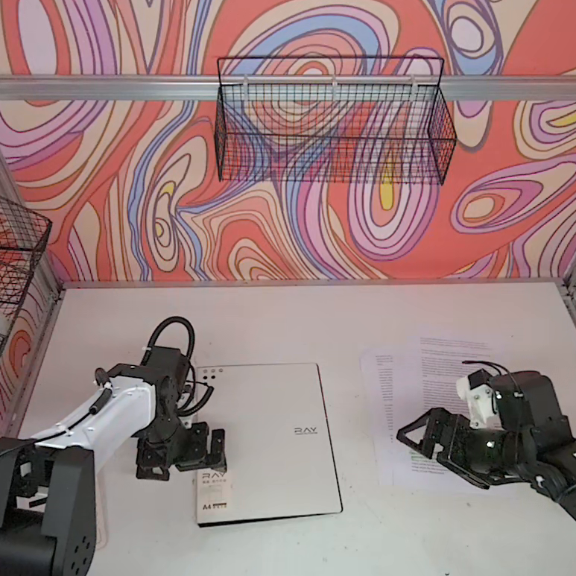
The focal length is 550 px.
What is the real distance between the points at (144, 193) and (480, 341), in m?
0.76
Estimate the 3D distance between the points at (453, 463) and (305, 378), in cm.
42.2
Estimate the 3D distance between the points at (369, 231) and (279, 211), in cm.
20.4
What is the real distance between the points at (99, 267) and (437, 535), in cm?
89.9
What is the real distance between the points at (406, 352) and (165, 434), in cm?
54.5
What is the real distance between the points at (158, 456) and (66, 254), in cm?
60.6
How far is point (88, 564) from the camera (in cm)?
51.1
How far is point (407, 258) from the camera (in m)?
1.23
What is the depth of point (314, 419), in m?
1.01
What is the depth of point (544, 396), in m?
0.62
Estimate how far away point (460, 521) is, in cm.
89.5
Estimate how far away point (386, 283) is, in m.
1.28
